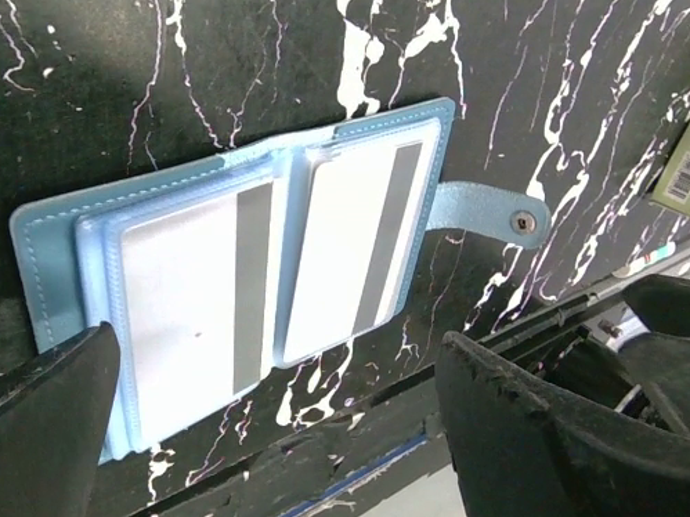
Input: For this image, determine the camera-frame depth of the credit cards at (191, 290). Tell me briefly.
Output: Somewhere near 0.174 m.
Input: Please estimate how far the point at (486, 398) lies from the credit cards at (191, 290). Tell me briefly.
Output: ~0.095 m
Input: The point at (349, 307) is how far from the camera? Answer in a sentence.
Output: I'd say 0.238 m.
